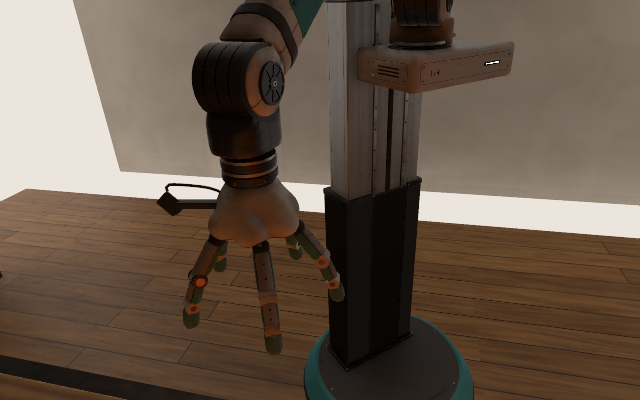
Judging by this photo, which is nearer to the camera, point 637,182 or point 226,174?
point 226,174

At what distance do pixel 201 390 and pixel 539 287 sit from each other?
1.762 metres

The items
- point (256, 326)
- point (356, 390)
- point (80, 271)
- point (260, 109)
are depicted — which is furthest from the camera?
point (80, 271)

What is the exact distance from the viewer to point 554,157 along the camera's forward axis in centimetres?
294.4

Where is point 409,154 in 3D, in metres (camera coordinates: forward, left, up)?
(1.232, -0.267, 0.136)

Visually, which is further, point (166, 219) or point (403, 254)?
point (166, 219)

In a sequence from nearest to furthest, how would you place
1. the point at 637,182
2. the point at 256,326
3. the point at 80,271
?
the point at 256,326
the point at 80,271
the point at 637,182

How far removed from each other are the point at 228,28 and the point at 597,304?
233.9cm

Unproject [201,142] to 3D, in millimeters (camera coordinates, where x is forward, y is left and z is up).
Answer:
(3577, 1027, 499)

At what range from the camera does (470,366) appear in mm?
1760

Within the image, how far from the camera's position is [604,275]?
2269mm

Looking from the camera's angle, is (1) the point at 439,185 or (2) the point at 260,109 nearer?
(2) the point at 260,109

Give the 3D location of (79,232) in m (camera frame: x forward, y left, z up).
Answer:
(2.917, 1.700, -0.230)

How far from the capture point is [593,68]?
2.645 metres

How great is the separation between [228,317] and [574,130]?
2.568 meters

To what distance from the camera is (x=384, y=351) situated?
1.520 meters

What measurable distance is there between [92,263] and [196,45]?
1774 millimetres

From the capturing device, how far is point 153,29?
3.223 m

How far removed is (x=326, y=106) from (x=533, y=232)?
170.2cm

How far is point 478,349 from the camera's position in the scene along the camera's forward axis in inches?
72.48

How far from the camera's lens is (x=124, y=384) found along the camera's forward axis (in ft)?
2.962

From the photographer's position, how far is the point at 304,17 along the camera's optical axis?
0.431m

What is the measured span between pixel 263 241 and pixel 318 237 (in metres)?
2.319
